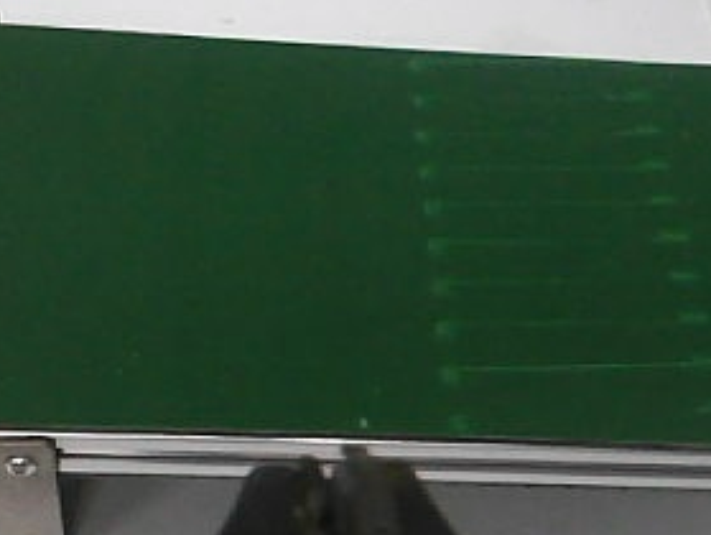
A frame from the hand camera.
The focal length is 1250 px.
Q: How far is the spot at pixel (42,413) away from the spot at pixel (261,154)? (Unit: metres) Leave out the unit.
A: 0.109
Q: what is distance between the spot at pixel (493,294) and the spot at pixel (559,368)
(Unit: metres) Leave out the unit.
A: 0.029
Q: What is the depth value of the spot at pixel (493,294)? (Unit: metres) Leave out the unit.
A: 0.358
